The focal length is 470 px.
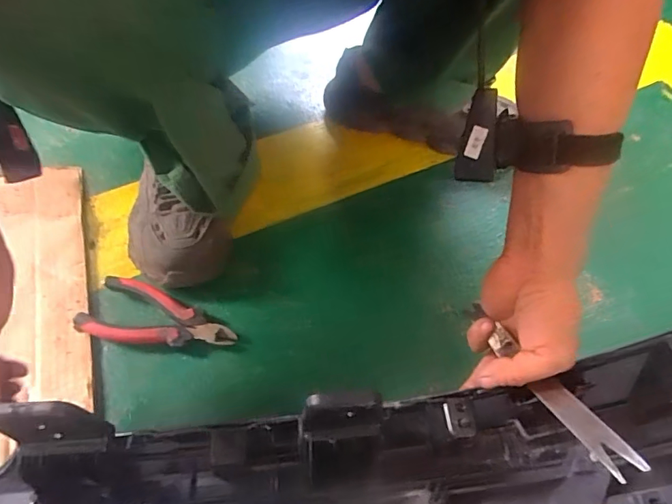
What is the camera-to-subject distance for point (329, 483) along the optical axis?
36.6 cm

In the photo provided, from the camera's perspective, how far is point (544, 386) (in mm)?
341

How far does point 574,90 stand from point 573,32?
36 millimetres

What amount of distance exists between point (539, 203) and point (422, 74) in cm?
19.2

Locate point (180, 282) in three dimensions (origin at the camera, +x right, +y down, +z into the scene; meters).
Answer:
(-0.161, 0.032, 0.482)

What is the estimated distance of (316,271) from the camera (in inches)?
20.58

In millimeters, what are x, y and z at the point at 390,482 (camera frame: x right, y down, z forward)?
(43, 180, 364)

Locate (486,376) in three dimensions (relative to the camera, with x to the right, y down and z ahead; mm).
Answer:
(113, 93, 350)

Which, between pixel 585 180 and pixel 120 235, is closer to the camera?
pixel 585 180

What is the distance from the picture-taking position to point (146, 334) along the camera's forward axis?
45.9cm

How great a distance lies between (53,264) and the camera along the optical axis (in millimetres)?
509

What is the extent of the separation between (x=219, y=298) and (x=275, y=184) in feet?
0.53

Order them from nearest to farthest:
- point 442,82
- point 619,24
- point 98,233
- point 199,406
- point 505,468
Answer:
point 619,24 < point 505,468 < point 199,406 < point 442,82 < point 98,233

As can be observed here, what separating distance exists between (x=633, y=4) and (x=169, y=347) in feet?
1.51

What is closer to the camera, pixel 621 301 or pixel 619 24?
pixel 619 24

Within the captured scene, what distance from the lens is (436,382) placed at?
45.3 centimetres

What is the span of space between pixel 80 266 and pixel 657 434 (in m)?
0.55

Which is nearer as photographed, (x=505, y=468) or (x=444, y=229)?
(x=505, y=468)

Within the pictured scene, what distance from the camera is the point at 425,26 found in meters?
0.42

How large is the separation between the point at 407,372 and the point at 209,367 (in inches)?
7.61

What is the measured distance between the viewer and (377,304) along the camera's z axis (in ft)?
1.67

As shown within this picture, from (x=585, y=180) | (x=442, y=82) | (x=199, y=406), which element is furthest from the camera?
(x=442, y=82)

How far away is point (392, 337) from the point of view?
488mm
